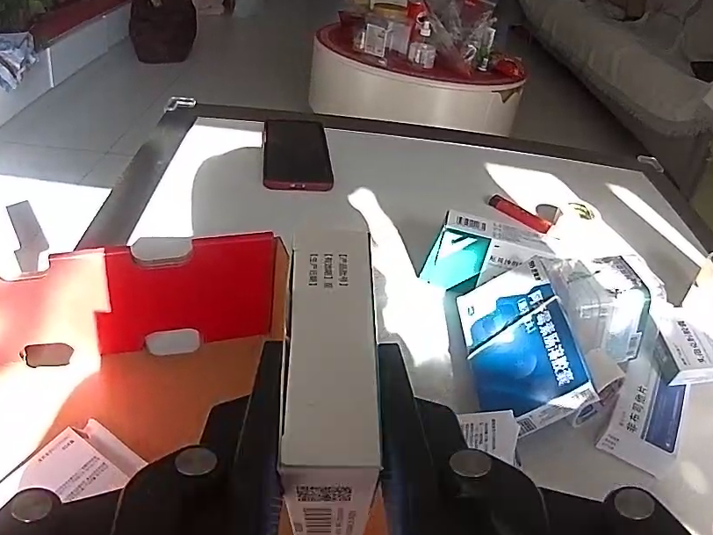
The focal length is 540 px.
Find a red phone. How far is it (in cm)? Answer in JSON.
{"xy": [292, 145], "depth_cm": 63.9}
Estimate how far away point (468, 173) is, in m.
0.648
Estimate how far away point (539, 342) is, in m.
0.335
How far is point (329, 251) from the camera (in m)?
0.115
